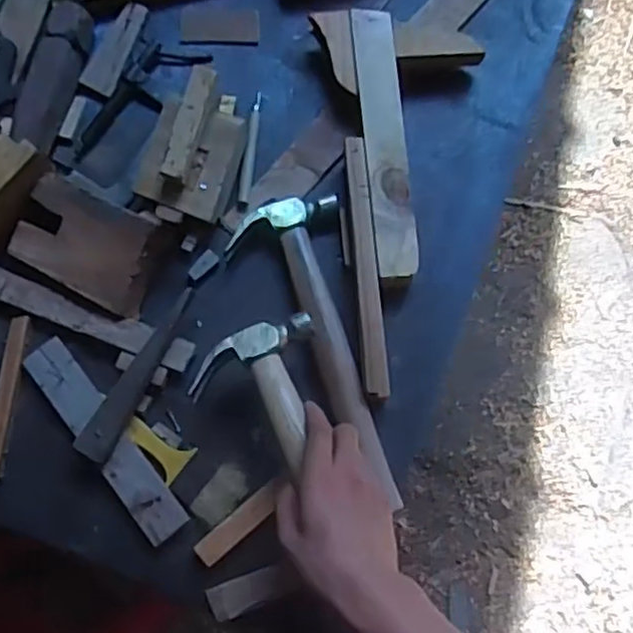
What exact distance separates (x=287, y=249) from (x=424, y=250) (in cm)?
14.6

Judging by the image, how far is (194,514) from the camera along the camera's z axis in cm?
61.6

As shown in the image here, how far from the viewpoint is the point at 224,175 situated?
670 mm

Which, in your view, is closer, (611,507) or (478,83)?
(478,83)

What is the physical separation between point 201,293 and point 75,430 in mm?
178

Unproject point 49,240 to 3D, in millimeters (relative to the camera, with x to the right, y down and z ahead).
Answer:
(-261, -74, 668)

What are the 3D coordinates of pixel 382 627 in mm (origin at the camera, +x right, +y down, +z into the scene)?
(44, 204, 434)

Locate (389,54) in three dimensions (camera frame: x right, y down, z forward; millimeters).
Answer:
(74, -265, 702)

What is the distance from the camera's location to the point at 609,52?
1726 mm

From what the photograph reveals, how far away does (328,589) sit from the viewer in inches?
18.10

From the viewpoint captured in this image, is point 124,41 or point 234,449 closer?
point 234,449

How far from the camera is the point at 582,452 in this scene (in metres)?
1.426

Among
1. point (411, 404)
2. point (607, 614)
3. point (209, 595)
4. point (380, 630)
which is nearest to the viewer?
point (380, 630)

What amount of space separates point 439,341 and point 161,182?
317 millimetres

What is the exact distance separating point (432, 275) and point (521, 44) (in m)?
0.290

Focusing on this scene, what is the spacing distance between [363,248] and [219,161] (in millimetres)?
167

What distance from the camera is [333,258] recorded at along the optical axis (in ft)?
2.245

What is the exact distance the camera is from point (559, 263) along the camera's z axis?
1552mm

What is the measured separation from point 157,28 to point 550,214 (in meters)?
1.090

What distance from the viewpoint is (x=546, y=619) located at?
4.449ft

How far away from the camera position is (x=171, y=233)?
2.235ft

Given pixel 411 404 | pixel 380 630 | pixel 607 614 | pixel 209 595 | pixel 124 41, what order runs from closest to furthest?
pixel 380 630 < pixel 209 595 < pixel 411 404 < pixel 124 41 < pixel 607 614
